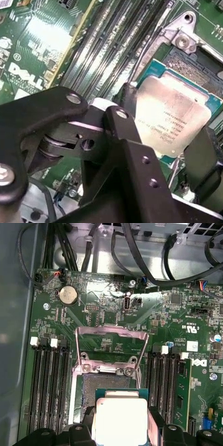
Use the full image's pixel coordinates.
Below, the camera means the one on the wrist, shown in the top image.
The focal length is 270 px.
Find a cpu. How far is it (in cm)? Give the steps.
Position in the image: (176, 115)
Edge pixels: (135, 93), (198, 131)
Size in pixels = sqrt((198 - 135)**2 + (131 - 93)**2) = 74 px
Real size ~ 4.3 cm
Depth = focal length * real size / size in pixels = 270 * 4.3 / 74 = 15.7 cm
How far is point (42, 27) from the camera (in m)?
0.176
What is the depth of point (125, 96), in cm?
13.6
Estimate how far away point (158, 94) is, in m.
0.145
